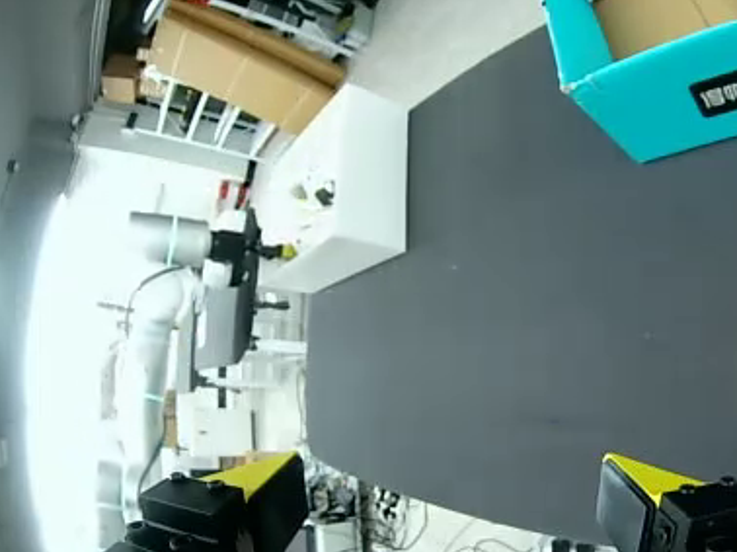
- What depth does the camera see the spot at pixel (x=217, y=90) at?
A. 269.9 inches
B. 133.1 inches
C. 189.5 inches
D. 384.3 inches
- B. 133.1 inches
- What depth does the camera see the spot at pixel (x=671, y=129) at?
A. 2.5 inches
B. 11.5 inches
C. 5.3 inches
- B. 11.5 inches
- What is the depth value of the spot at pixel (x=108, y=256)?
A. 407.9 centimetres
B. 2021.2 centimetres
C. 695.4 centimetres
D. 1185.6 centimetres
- A. 407.9 centimetres
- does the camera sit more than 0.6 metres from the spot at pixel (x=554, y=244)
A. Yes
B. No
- B. No
